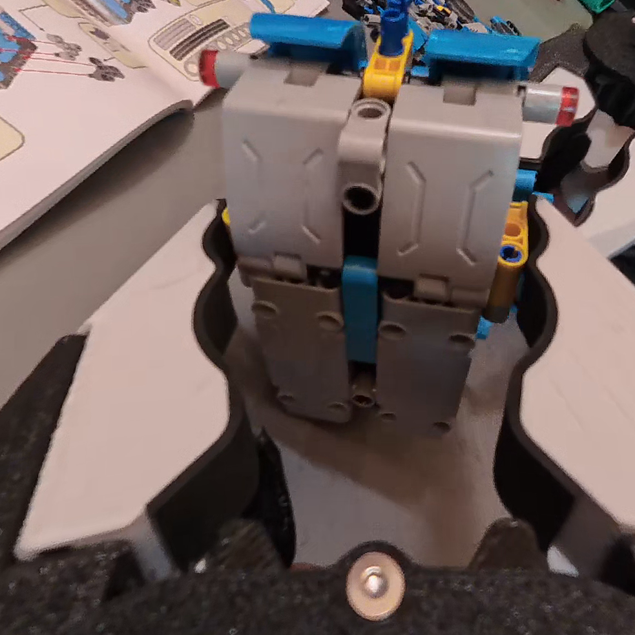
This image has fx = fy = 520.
Seen from the camera, of the spot at 152,537 and the spot at 264,296 the further one is the spot at 264,296.
The distance from the camera to the spot at 343,116 is 92 mm.
The distance from the spot at 264,296 to the spot at 519,194 is 67 mm.
The spot at 259,616 has a depth from the camera of 55 mm.
The spot at 616,517 sits 61 mm from the camera.
The distance from the camera to the spot at 519,194 is 119 mm.
